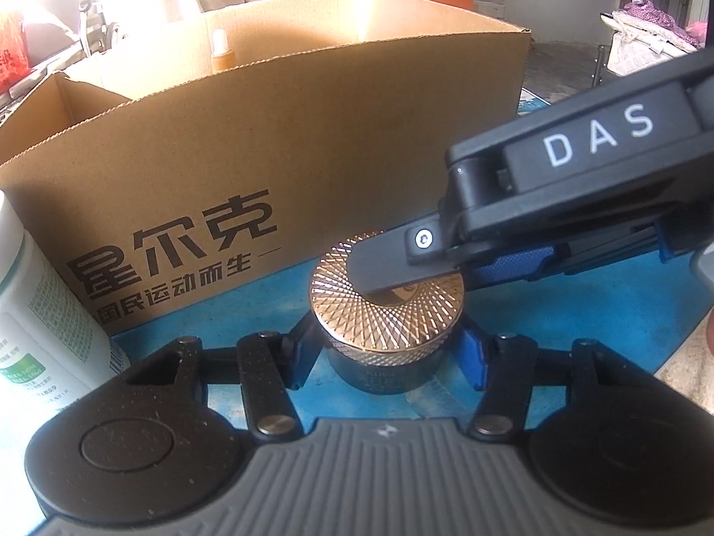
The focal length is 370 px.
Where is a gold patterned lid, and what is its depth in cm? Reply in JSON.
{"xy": [400, 325], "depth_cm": 11.5}
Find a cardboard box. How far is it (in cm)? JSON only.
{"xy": [161, 200], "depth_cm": 13.0}
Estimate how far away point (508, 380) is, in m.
0.076
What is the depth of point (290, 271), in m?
0.195
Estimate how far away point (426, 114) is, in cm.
17.4
